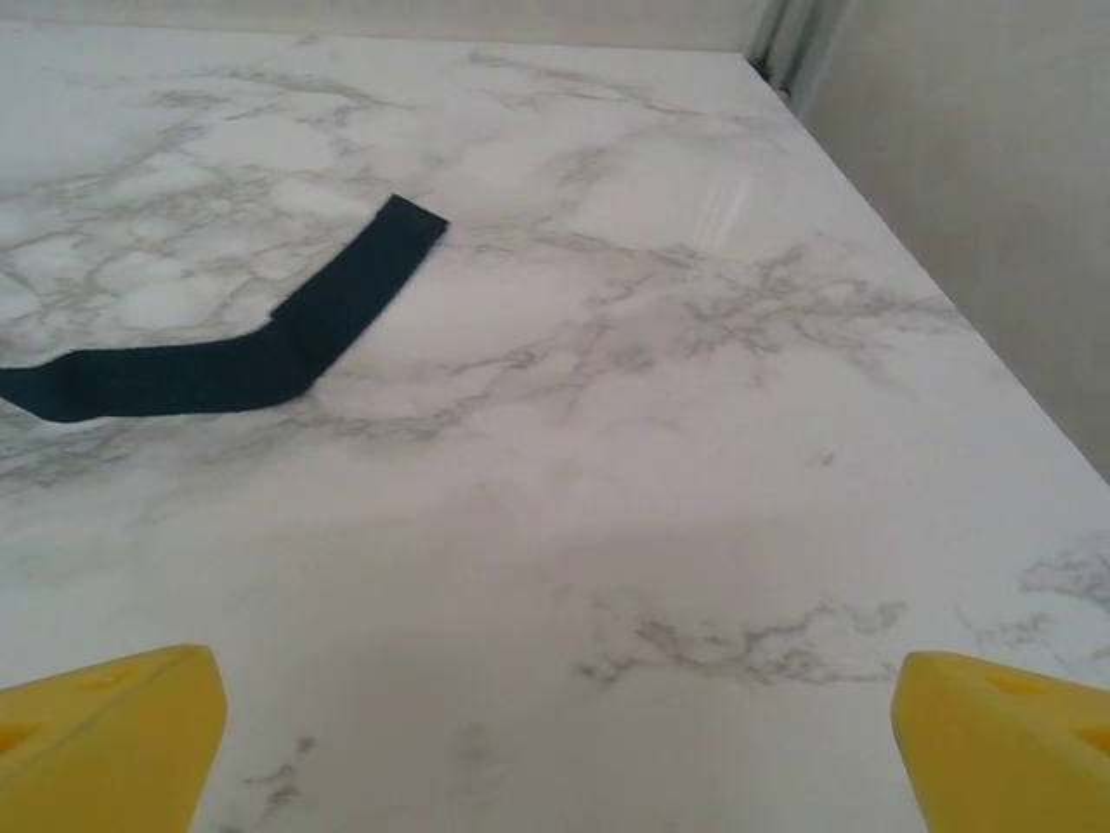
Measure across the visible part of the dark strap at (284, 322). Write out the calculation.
True span ~ 12.2 cm
Edges: (60, 421), (419, 264)
Apparent span = sqrt((419 - 60)**2 + (421 - 264)**2) = 392 px
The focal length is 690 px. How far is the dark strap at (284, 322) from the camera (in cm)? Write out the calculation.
Distance from the camera = focal length * true span / apparent span = 690 * 12.2 / 392 = 21.5 cm
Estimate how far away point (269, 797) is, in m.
0.142
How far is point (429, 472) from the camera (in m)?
0.198
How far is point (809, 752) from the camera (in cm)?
16.5
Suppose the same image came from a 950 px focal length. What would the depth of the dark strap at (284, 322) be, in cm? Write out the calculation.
Distance from the camera = focal length * true span / apparent span = 950 * 12.2 / 392 = 29.6 cm
